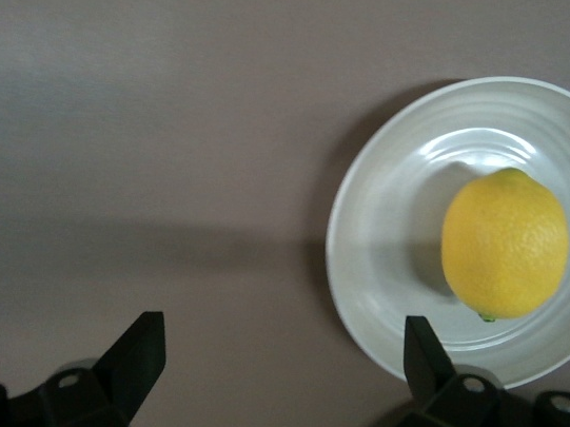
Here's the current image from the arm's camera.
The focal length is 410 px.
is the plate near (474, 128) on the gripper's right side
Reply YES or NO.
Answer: YES
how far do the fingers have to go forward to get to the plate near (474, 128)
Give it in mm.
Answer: The plate near (474, 128) is 90 millimetres ahead.
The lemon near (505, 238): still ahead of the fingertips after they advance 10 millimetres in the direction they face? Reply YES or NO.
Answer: YES
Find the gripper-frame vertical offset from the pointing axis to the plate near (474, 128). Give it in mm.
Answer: The up/down move of the end effector in its own frame that lines it up with the plate near (474, 128) is 86 millimetres up.
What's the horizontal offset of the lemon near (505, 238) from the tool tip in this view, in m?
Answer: 0.098 metres right to line up with the lemon near (505, 238).
